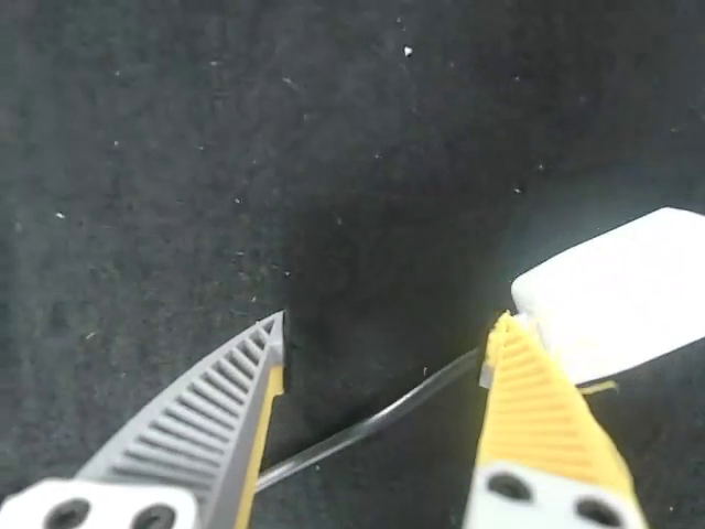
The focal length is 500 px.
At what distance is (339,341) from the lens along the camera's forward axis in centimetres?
13.7

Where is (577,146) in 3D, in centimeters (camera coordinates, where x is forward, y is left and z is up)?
(13.4, -6.3, 3.0)

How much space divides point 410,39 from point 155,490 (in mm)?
111

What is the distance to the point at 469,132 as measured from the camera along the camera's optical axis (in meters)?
0.13

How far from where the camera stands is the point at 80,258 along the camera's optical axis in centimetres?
12.6

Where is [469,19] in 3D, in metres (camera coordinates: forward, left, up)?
(0.125, -0.032, 0.059)

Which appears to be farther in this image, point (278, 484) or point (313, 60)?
point (278, 484)

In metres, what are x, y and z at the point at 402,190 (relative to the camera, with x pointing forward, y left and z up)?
(0.131, -0.016, 0.018)

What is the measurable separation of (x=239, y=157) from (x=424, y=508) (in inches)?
4.52

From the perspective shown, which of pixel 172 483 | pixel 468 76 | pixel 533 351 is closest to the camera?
pixel 172 483

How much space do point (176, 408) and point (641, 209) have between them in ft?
0.43

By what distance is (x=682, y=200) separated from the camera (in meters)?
0.14

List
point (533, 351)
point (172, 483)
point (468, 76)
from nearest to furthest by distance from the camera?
1. point (172, 483)
2. point (533, 351)
3. point (468, 76)

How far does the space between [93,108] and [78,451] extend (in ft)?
0.29

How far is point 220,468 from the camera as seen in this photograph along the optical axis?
80mm

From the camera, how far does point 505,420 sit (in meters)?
0.09

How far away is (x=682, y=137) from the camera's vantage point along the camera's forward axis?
13.7cm

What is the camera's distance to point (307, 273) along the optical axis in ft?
0.43

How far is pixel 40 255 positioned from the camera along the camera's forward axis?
0.12m

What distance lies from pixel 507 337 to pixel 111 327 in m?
0.10

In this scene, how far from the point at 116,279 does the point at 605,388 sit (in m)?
0.14

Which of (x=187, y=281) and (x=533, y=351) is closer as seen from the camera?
(x=533, y=351)
